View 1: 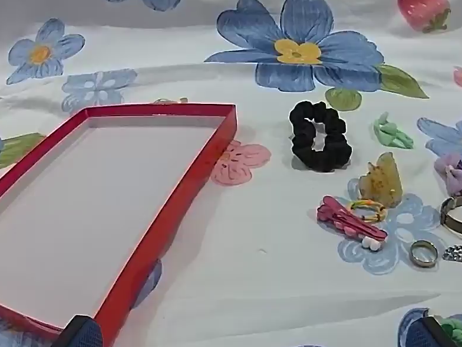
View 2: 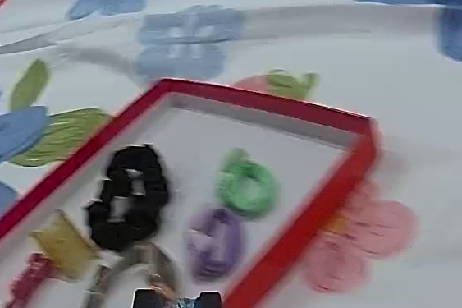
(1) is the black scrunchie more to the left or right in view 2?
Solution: left
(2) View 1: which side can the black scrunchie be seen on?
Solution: right
